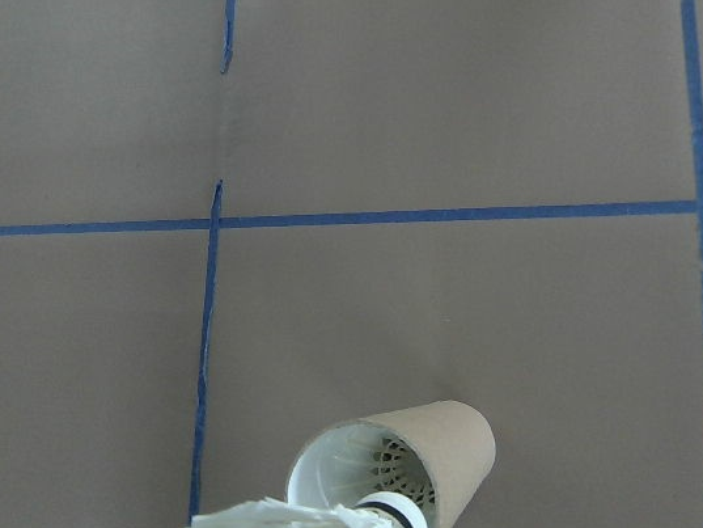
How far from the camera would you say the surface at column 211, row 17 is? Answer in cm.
59.8 centimeters
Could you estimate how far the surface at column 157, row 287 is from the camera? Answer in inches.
22.2 inches
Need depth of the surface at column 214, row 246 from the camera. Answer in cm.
55.4 centimeters
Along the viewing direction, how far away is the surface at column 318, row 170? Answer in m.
0.534 meters
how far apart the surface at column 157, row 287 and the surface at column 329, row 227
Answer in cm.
17.1 centimeters
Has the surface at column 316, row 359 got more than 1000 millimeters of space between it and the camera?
no
